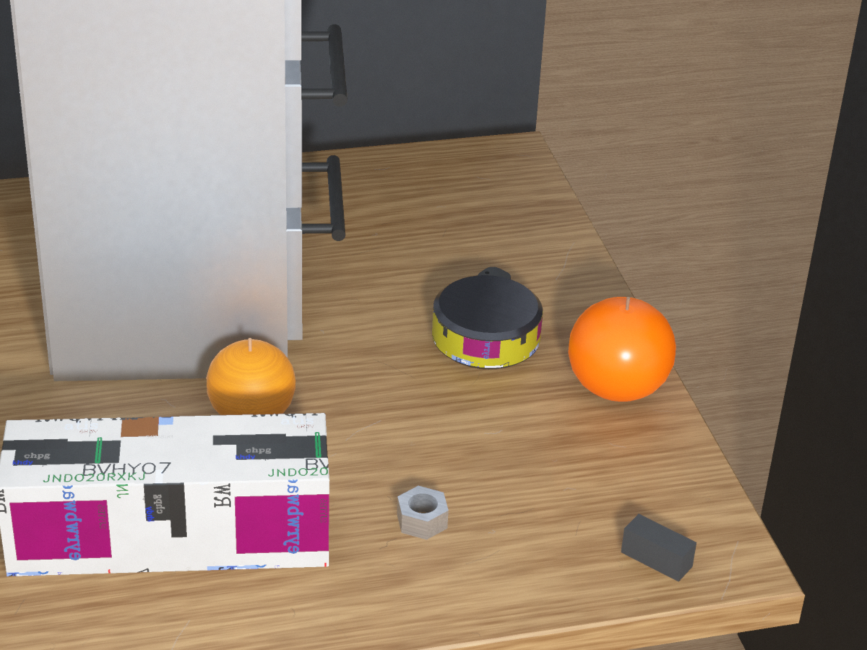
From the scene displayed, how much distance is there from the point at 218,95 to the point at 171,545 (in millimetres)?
304

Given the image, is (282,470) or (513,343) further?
(513,343)

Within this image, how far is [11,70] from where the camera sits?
1.576m

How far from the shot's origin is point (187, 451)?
1.183 m

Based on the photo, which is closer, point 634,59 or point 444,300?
point 444,300

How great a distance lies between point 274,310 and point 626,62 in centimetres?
216.3

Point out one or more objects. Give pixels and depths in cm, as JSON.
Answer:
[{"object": "can", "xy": [487, 322], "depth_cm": 138.3}, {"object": "nut", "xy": [422, 504], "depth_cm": 125.5}]

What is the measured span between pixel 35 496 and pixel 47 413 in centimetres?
18.5

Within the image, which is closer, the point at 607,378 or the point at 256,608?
the point at 256,608

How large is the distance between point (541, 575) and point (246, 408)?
0.806 ft

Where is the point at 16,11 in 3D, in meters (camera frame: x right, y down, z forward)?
(-0.271, -0.204, 1.181)

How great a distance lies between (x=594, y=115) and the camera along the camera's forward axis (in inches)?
127.01

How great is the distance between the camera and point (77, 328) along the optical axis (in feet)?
4.376

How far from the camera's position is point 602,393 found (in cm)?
134.3

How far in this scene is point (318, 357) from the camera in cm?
139.7

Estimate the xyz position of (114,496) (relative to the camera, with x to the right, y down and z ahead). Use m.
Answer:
(-0.204, 0.110, 1.158)

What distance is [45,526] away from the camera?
116.8 centimetres

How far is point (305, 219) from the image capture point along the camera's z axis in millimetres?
1554
